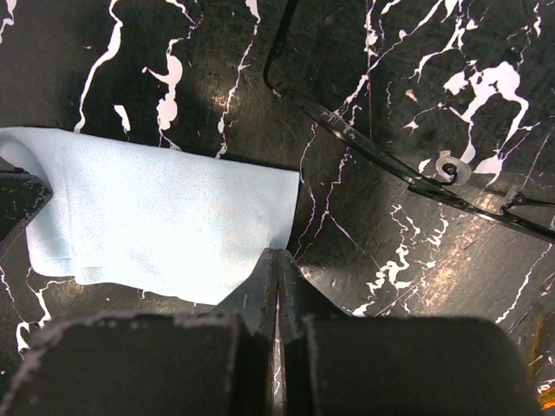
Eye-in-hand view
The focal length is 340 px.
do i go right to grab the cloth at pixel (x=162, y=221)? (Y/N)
N
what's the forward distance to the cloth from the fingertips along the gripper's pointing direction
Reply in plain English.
About 1.3 cm, forward only.
